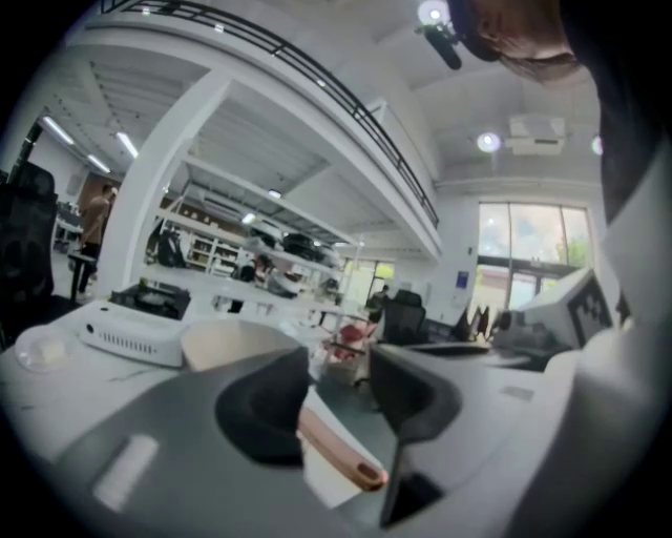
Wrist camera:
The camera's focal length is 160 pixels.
Say whether the spot at x=236, y=343 is located less than 0.2 m from the camera that shot this.
Nope.
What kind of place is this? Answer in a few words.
A large indoor workspace
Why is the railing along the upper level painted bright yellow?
The railing along the upper level is black, not bright yellow.
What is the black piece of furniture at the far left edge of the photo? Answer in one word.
Chair
